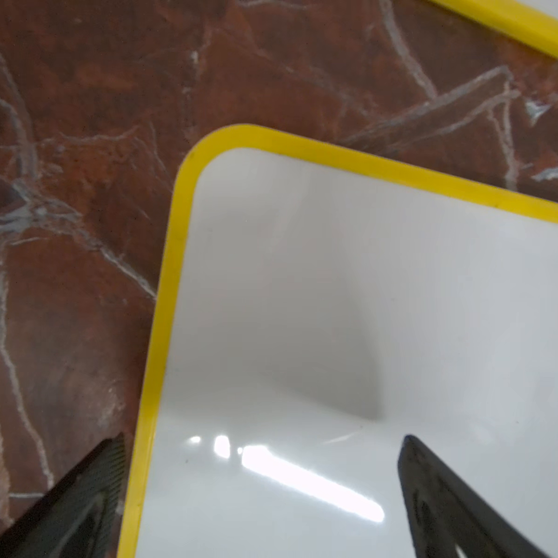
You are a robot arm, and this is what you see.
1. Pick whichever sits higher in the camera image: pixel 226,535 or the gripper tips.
The gripper tips.
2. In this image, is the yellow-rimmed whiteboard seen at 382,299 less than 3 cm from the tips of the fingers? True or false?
False.
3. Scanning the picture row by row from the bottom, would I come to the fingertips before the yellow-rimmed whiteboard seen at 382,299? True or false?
True.
